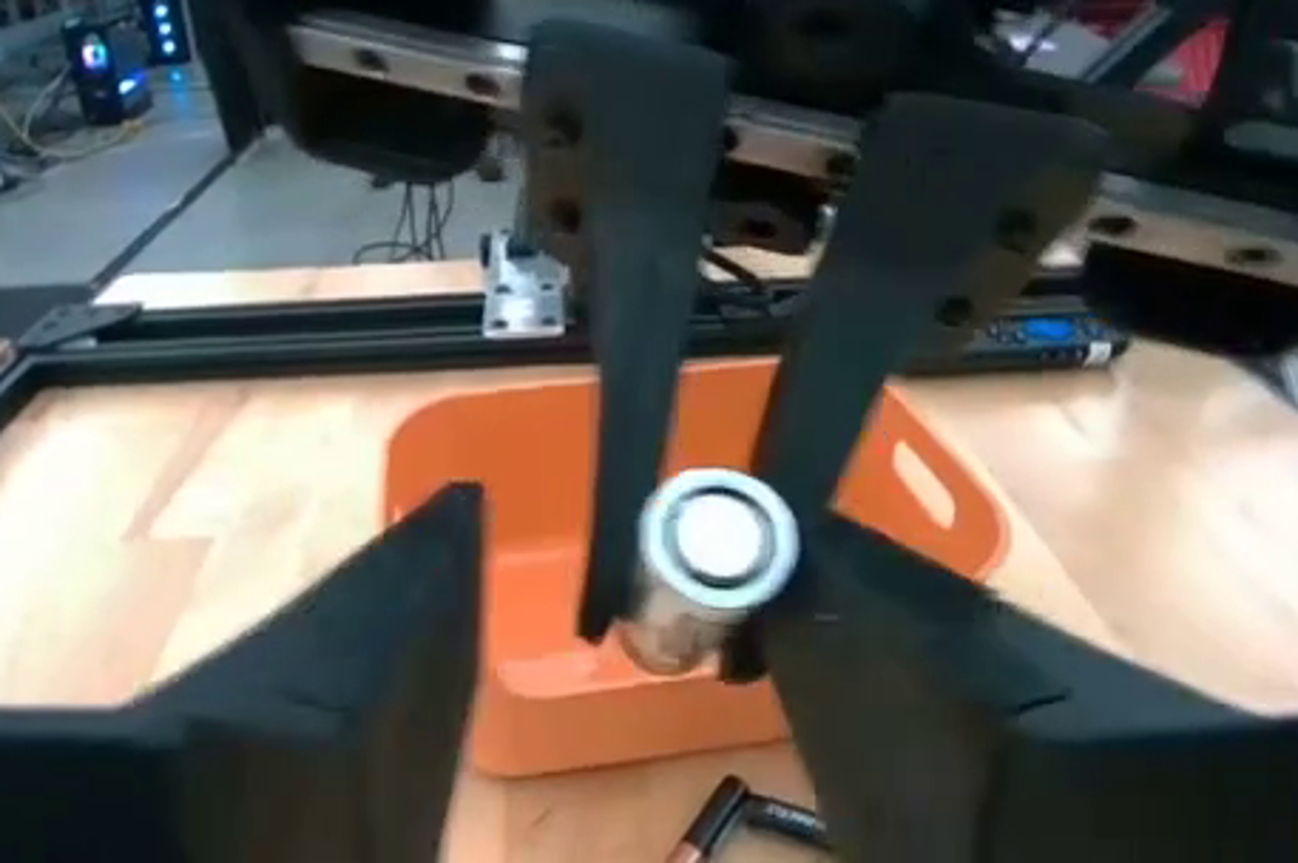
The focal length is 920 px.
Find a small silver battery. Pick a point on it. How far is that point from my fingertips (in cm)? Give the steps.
Where the fingertips would meet: at (635, 522), depth ≈ 11.0 cm
Small silver battery: at (717, 526), depth ≈ 10.1 cm
Ahead = object depth - fingertip depth = 10.1 - 11.0 = -0.9 cm
Right of the fingertips ≈ 0.8 cm
Down from the fingertips ≈ -0.1 cm
Distance = √(ahead² + right² + down²) = √((-0.9)² + 0.8² + (-0.1)²) = 1.2 cm
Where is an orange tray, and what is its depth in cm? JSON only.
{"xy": [572, 711], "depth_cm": 28.7}
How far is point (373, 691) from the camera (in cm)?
6.1
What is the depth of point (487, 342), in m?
0.559
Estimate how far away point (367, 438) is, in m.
0.496
